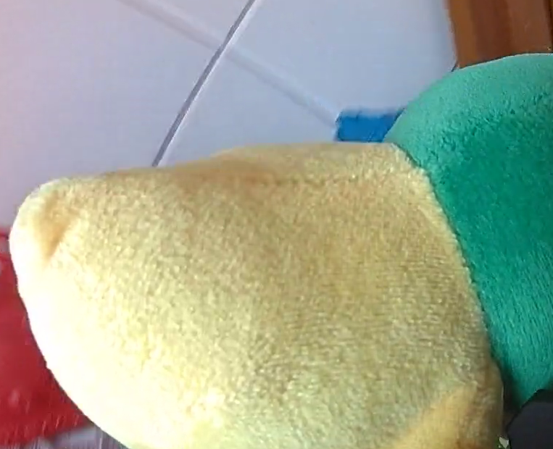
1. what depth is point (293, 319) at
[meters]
The camera is 0.072 m from point (293, 319).
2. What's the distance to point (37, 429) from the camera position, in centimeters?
Looks like 51.5 cm.
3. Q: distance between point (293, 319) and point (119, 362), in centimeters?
approx 3.1 cm
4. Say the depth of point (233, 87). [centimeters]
I'd estimate 70.0 cm.
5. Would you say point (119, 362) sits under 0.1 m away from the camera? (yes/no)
Yes
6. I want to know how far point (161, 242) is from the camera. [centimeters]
7.3 cm.
